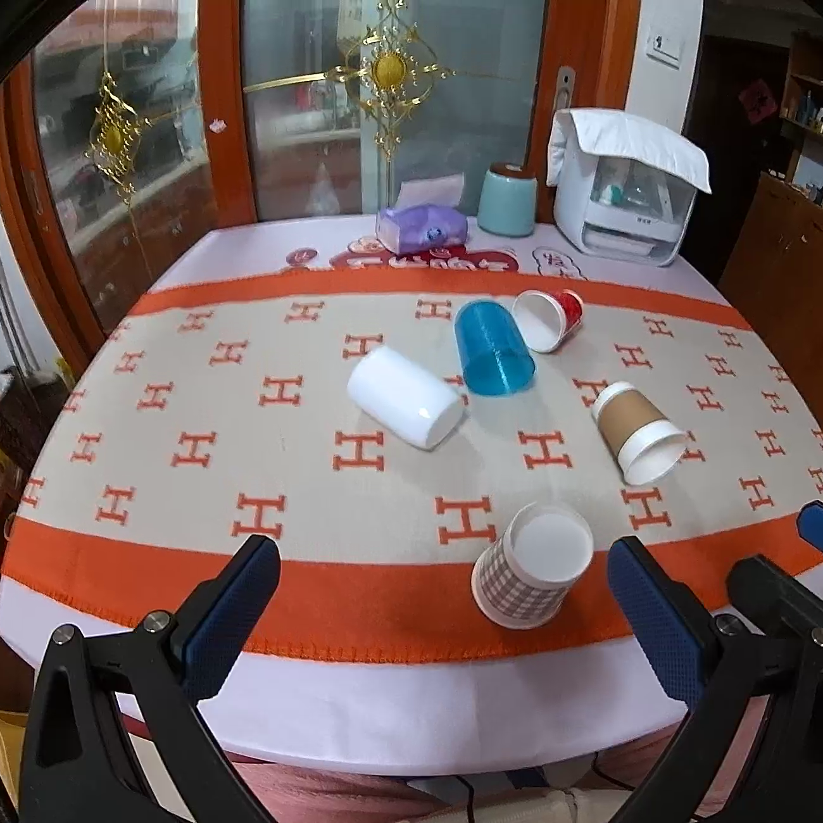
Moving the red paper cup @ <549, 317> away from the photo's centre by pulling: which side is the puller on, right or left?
Right.
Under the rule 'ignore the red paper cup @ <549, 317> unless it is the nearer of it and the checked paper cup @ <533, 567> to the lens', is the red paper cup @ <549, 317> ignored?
Yes.
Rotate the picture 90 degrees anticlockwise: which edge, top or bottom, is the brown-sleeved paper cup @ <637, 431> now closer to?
Top.
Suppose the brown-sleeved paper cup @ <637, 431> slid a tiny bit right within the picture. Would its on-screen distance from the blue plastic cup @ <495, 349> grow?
Yes.
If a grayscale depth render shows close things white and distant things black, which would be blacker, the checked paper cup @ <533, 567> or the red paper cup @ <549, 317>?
The red paper cup.
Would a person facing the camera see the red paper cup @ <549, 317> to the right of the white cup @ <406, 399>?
No.
